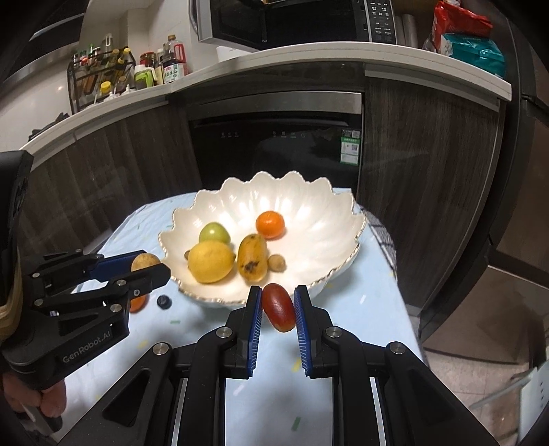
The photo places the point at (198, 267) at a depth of twenty-four centimetres.
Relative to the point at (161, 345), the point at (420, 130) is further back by twenty-six centimetres.
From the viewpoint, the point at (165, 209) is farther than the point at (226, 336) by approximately thirty-eight centimetres.
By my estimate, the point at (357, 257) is twenty-nine centimetres from the camera.
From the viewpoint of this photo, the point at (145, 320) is twenty-three centimetres away.
